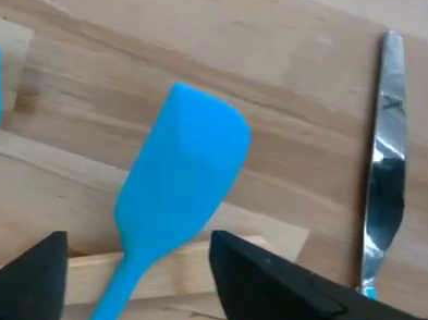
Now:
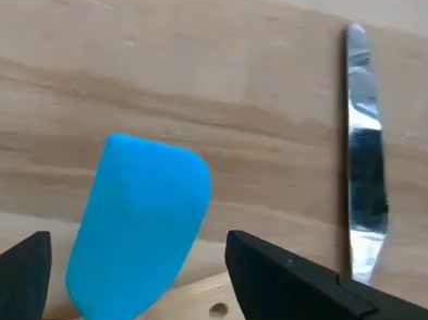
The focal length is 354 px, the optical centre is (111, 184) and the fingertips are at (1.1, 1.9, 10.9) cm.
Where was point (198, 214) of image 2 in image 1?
[234, 170]
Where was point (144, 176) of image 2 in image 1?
[194, 125]
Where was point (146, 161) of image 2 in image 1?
[198, 113]
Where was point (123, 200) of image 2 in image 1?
[174, 142]
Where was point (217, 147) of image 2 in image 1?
[256, 123]
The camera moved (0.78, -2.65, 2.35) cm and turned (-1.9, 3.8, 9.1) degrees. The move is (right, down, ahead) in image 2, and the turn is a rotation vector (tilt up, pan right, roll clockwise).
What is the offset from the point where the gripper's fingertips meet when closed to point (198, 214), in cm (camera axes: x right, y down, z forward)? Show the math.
In image 1: (234, 170)
Lens distortion: small
Without the rotation = (234, 170) rotated by (1.9, -3.8, -9.1) degrees = (204, 142)
Shift in y = 142 - 214 = -72 px
Pixels from centre = 142 - 184 = -42 px
Depth = (focal length * move down - pixels from centre * move ahead) / shift = (354 * (-2.65) - (-42) * 2.35) / (-72) = (-938.1 - (-98.7)) / (-72) = -839.4 / (-72) = 11.7 cm
Right of the camera = (x - centre x) * depth / focal length = (198 - 111) * 11.7 / 354 = 2.9 cm
Down from the camera = (y - centre y) * depth / focal length = (214 - 184) * 11.7 / 354 = 1.0 cm
From the fingertips = (right, down, depth) - fingertips = (2.9, 1.0, 11.7) - (1.1, 1.9, 10.9) = (1.8, -0.9, 0.8) cm
Between the fingers? maybe
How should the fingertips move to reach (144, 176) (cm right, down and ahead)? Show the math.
In image 1: (194, 125)
Lens distortion: small
Without the rotation = (194, 125) rotated by (1.9, -3.8, -9.1) degrees = (159, 103)
Shift in y = 103 - 176 = -73 px
Pixels from centre = 103 - 184 = -81 px
Depth = (focal length * move down - pixels from centre * move ahead) / shift = (354 * (-2.65) - (-81) * 2.35) / (-73) = (-938.1 - (-190.35)) / (-73) = -747.75 / (-73) = 10.2 cm
Right of the camera = (x - centre x) * depth / focal length = (144 - 111) * 10.2 / 354 = 1.0 cm
Down from the camera = (y - centre y) * depth / focal length = (176 - 184) * 10.2 / 354 = -0.2 cm
From the fingertips = (right, down, depth) - fingertips = (1.0, -0.2, 10.2) - (1.1, 1.9, 10.9) = (-0.1, -2.1, -0.7) cm
Between the fingers? no
